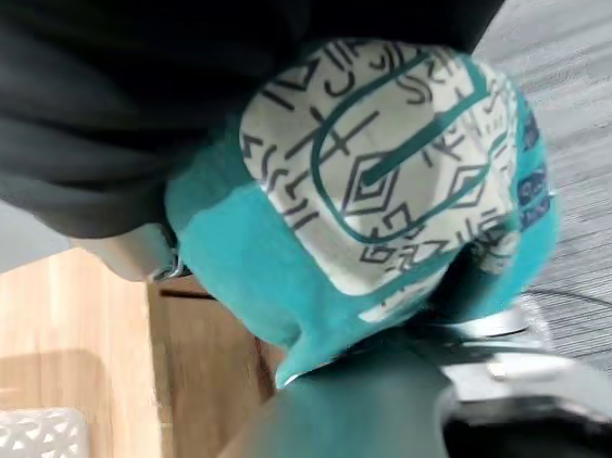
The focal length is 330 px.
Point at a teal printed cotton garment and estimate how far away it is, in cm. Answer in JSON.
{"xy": [373, 191], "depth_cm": 6.1}
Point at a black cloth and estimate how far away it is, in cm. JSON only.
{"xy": [100, 74], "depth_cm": 4.6}
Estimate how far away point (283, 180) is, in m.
0.063
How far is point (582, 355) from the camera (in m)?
0.601
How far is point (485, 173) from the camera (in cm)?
6.2
